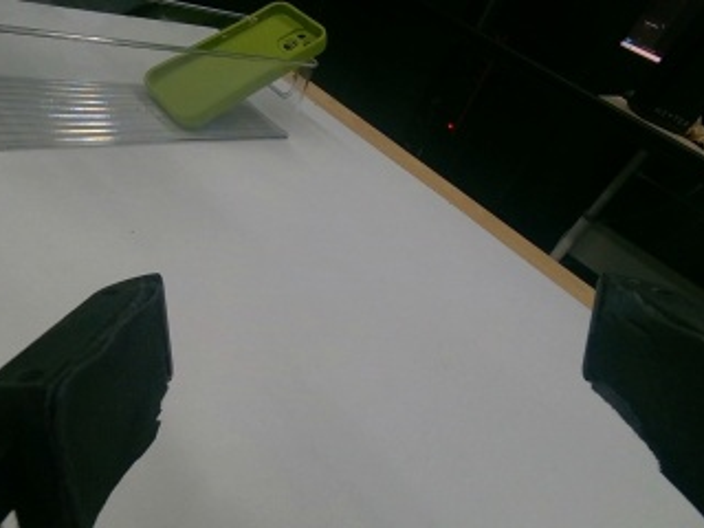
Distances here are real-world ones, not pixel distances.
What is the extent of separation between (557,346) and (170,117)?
34.0 cm

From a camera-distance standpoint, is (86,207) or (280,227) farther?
(280,227)

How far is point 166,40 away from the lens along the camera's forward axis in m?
0.421

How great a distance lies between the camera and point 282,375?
235 millimetres

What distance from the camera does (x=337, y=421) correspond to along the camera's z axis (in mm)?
227

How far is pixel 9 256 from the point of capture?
0.731 ft

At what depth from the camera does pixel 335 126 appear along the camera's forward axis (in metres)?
0.519

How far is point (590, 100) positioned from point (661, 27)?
53.3 cm

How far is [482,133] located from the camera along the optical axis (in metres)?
1.917

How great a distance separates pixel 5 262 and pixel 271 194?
0.184 m

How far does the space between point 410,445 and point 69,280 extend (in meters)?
0.184

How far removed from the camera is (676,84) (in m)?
1.036

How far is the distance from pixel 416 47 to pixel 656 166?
2.687 feet

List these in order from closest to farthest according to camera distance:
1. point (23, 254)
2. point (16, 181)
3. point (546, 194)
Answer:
point (23, 254) → point (16, 181) → point (546, 194)

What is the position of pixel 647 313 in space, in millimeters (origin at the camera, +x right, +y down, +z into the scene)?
(47, 8, 78)

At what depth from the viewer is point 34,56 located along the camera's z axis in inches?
10.28

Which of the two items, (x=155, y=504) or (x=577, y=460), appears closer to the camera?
(x=155, y=504)

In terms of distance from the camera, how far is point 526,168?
1622mm

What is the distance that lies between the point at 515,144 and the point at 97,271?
167.6 centimetres

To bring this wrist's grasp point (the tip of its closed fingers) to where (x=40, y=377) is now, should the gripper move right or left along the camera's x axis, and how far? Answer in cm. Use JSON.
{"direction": "left", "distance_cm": 4.3}

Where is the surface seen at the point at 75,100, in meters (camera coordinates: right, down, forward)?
(-0.180, -0.107, 0.303)

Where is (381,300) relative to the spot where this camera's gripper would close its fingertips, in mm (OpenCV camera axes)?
(15, 17, 202)

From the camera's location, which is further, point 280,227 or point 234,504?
point 280,227

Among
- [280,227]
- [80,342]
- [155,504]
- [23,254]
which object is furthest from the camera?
[280,227]

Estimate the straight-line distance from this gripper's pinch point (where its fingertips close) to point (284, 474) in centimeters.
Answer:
12.0

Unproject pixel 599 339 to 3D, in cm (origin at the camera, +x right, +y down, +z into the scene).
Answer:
(4.5, 1.4, 8.9)

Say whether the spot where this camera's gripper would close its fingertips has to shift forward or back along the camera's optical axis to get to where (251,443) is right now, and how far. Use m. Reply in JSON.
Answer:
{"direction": "forward", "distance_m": 0.088}
